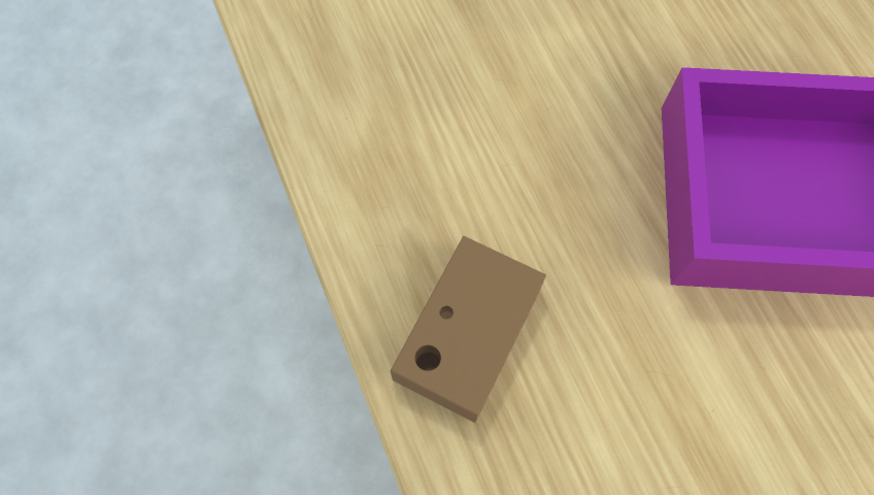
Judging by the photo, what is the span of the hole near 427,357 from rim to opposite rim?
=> ~0.5 in
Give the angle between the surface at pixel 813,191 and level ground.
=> ~0°
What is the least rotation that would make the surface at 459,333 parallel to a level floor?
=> ~0°
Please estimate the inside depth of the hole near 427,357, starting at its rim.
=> ~0.6 in
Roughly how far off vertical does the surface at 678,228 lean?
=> ~0°
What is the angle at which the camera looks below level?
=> ~69°
